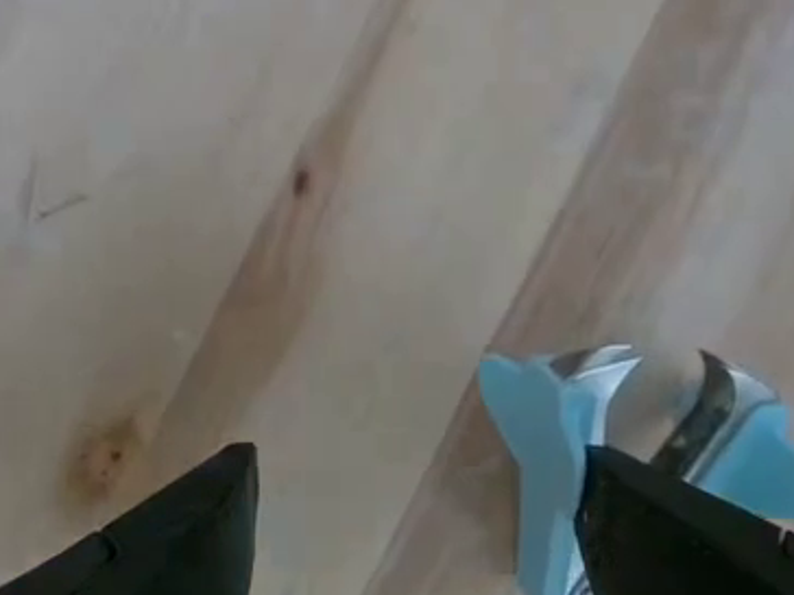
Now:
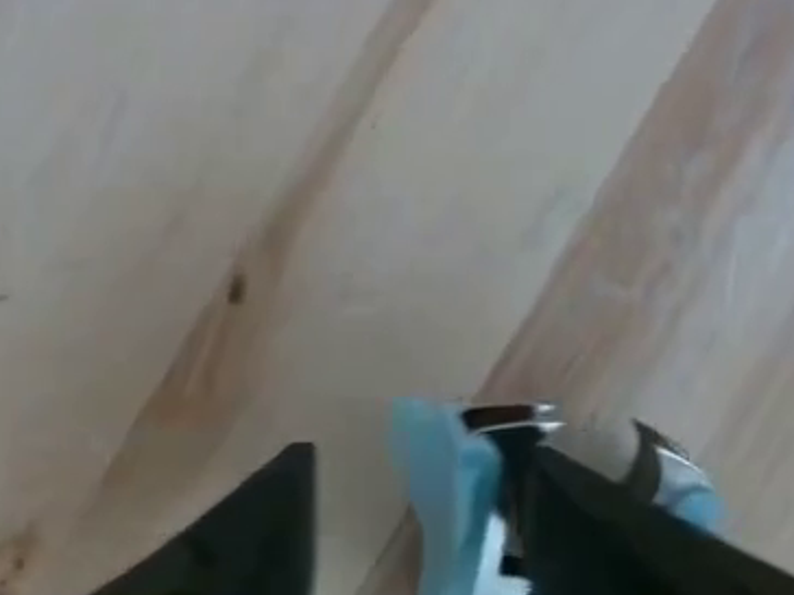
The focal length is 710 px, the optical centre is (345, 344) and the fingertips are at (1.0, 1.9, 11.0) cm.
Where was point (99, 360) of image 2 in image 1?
[176, 256]
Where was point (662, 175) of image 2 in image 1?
[677, 62]
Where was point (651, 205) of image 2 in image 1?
[669, 90]
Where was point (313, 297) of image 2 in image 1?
[372, 186]
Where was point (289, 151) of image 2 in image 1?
[339, 50]
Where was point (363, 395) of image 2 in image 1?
[422, 285]
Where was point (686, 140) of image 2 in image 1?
[696, 31]
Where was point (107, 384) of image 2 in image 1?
[186, 279]
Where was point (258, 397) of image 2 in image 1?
[326, 288]
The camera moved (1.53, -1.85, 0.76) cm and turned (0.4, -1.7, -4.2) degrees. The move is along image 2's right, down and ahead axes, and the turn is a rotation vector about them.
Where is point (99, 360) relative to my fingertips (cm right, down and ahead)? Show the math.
Same point in image 1: (176, 256)
Lens distortion: small
Without the rotation = (176, 256) rotated by (-0.4, 1.7, 4.2) degrees = (205, 250)
Parallax in y = 250 - 360 = -110 px
Pixels from centre = 250 - 344 = -94 px
Depth = (focal length × move down - pixels from centre × move ahead) / parallax = (710 × (-1.85) - (-94) × 0.76) / (-110) = (-1313.5 - (-71.44)) / (-110) = -1242.06 / (-110) = 11.3 cm
Right of the camera = (x - centre x) × depth / focal length = (99 - 345) × 11.3 / 710 = -3.9 cm
Down from the camera = (y - centre y) × depth / focal length = (360 - 344) × 11.3 / 710 = 0.3 cm
Offset = (right, down, depth) - fingertips = (-3.9, 0.3, 11.3) - (1.0, 1.9, 11.0) = (-4.9, -1.6, 0.3) cm
Would the fingertips close on that exact spot? maybe
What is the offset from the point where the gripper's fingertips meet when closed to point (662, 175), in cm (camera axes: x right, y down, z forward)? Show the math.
Same point in image 1: (677, 62)
Lens distortion: small
Without the rotation = (677, 62) rotated by (-0.4, 1.7, 4.2) degrees = (722, 90)
Parallax in y = 90 - 175 = -85 px
Pixels from centre = 90 - 344 = -254 px
Depth = (focal length × move down - pixels from centre × move ahead) / parallax = (710 × (-1.85) - (-254) × 0.76) / (-85) = (-1313.5 - (-193.04)) / (-85) = -1120.46 / (-85) = 13.2 cm
Right of the camera = (x - centre x) × depth / focal length = (662 - 345) × 13.2 / 710 = 5.9 cm
Down from the camera = (y - centre y) × depth / focal length = (175 - 344) × 13.2 / 710 = -3.1 cm
Offset = (right, down, depth) - fingertips = (5.9, -3.1, 13.2) - (1.0, 1.9, 11.0) = (4.9, -5.0, 2.2) cm
Would the fingertips close on that exact spot? no
